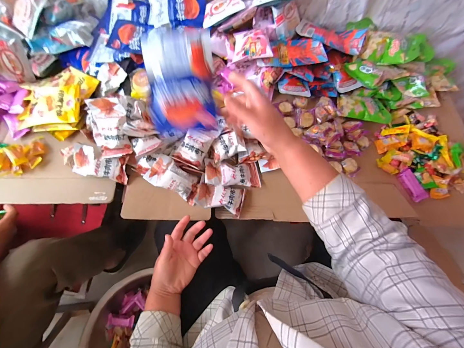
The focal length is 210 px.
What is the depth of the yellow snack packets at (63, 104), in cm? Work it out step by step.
Edges: (21, 86), (97, 86)
Real span ≈ 21.1 cm
Span in the image = 97 − 21 = 76 px
Depth = focal length × real span ÷ span in the image = 210 × 21.1 ÷ 76 = 58.3 cm
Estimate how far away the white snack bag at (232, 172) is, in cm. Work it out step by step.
Edges: (204, 171), (259, 176)
Real span ≈ 14.0 cm
Span in the image = √((259 − 204)² + (176 − 171)²) = 55 px
Depth = focal length × real span ÷ span in the image = 210 × 14.0 ÷ 55 = 53.5 cm
